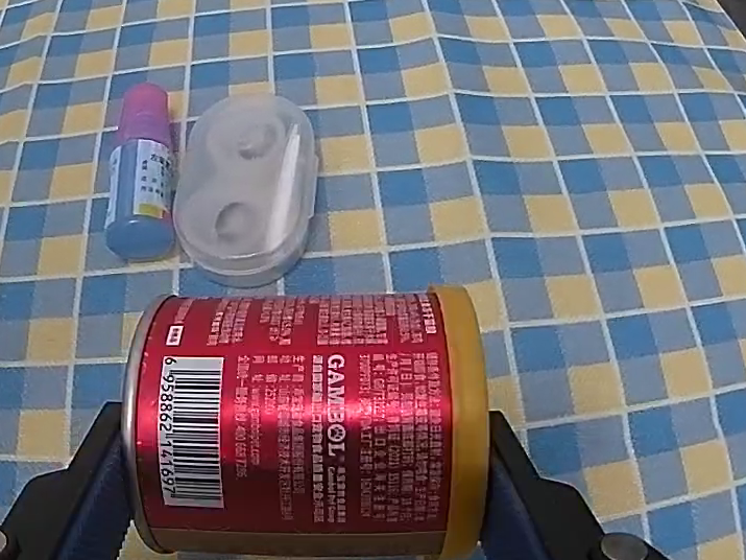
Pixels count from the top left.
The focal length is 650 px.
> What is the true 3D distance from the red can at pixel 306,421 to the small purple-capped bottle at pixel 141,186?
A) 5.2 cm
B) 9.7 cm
B)
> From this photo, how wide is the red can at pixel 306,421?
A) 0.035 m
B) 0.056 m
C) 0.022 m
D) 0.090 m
B)
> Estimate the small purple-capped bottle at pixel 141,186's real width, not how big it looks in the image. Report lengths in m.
0.019 m
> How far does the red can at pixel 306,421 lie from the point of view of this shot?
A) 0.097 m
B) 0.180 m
A)
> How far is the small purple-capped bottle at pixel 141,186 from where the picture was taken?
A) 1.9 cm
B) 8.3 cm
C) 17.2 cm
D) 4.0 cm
C)
